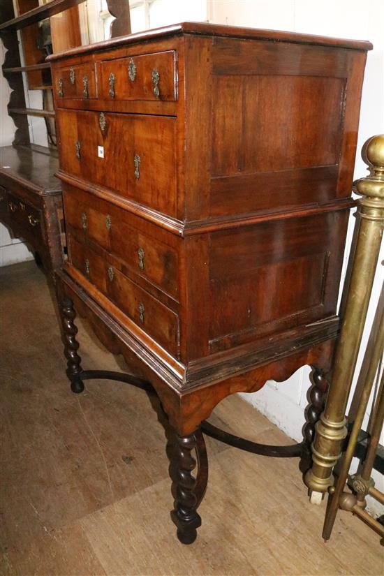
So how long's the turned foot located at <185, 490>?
0.34 meters or so.

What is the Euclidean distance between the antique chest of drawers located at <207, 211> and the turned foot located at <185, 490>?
That's roughly 0.90 meters.

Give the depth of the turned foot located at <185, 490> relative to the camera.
The turned foot located at <185, 490> sits about 2.33 meters away.

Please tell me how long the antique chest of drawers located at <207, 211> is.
Around 1.46 meters long.

